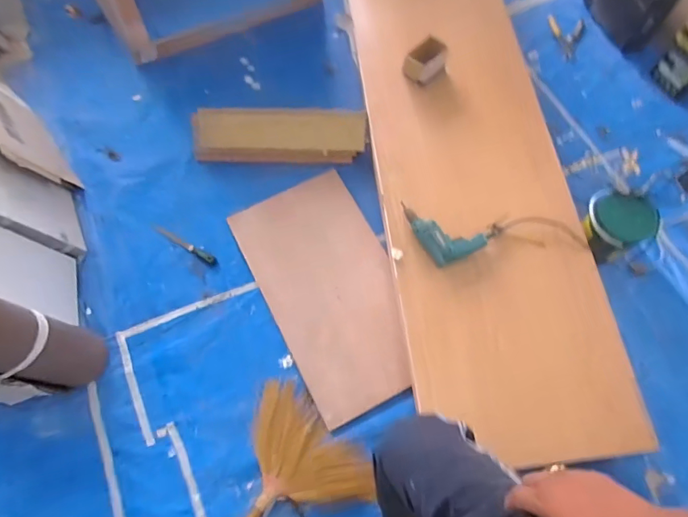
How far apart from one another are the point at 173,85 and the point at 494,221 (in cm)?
148.0

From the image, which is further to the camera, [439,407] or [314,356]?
[314,356]

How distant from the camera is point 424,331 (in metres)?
1.318

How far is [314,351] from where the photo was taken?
146.9cm

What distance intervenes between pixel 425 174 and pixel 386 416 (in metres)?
0.797

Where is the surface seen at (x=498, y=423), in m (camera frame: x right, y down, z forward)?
(0.424, 0.452, 1.239)

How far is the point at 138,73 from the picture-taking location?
78.76 inches

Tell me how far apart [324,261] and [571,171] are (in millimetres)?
1042

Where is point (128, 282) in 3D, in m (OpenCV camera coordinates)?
(-0.763, 0.084, 1.599)

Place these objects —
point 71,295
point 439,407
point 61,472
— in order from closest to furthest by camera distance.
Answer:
point 439,407
point 61,472
point 71,295

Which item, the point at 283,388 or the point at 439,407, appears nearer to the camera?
the point at 439,407

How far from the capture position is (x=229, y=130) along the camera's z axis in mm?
1674

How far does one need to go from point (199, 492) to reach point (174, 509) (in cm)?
8.6

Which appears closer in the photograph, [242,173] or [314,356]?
[314,356]

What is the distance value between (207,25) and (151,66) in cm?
34.8

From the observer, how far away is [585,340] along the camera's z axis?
1.262 meters

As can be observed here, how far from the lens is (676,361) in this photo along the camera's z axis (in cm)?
142.7

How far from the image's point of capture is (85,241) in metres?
1.649

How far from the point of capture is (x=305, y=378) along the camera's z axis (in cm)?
144.6

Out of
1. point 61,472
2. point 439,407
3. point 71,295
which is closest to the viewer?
point 439,407

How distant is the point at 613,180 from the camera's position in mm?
1680

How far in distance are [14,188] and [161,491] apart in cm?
105.4

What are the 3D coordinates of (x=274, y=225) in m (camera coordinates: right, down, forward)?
(-0.236, -0.113, 1.527)
